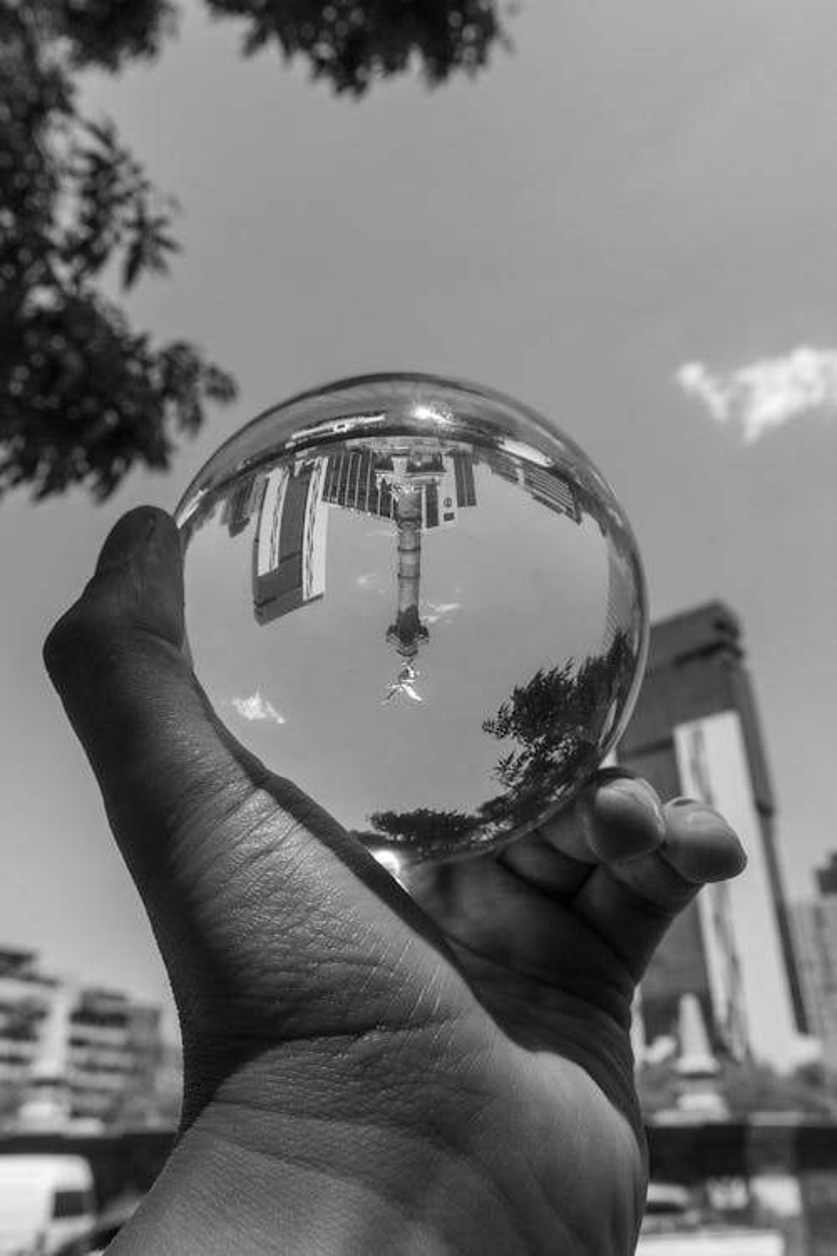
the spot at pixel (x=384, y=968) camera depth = 23.6 centimeters.
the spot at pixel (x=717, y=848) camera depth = 26.3 centimeters.
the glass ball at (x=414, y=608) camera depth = 24.6 centimeters.
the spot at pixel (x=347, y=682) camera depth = 24.6 centimeters.
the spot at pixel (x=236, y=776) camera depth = 24.2 centimeters.
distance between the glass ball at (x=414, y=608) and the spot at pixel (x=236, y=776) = 4.3 centimeters.
